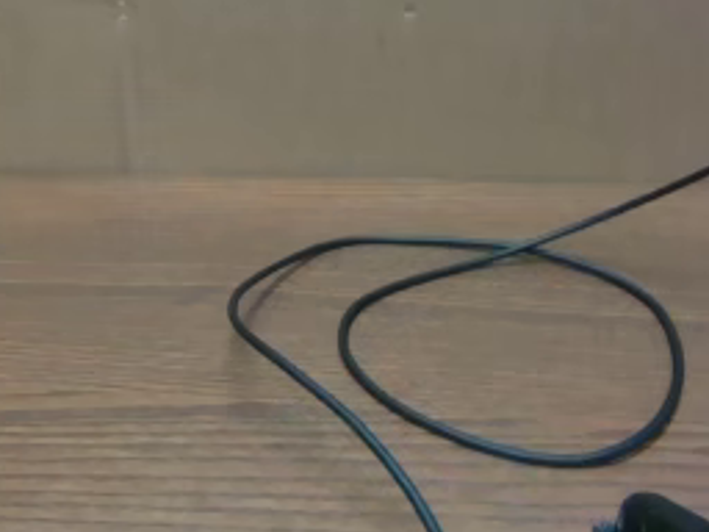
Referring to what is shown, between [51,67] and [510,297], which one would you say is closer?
[510,297]

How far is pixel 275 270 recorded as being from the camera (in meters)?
0.509

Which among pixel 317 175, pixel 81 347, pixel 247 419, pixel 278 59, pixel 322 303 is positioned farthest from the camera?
pixel 317 175

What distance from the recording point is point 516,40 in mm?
590

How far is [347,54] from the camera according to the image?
59.3cm

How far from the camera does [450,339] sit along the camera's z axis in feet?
1.517

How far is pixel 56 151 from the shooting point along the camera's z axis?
62.5 cm

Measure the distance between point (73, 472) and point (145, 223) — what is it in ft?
0.755

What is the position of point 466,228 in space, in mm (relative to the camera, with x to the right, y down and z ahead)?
(65, -24, 570)

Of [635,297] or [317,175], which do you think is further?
[317,175]

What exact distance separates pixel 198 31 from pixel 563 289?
281mm

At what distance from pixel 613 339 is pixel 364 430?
0.546ft

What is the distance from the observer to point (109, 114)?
0.613 metres

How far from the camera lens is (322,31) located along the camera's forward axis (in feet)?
1.923

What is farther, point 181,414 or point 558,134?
point 558,134

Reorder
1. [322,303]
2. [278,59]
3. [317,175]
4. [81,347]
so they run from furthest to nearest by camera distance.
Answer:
[317,175], [278,59], [322,303], [81,347]

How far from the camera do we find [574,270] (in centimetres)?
52.9

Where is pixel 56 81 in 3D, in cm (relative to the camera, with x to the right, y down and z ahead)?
(-20.9, -13.0, 60.2)

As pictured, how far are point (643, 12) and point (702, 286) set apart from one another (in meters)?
0.179

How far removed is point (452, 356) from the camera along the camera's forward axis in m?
0.451

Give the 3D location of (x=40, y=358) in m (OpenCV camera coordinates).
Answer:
(-0.156, 0.047, 0.432)

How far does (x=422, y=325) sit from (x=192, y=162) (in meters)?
0.240

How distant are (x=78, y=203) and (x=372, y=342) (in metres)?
0.246
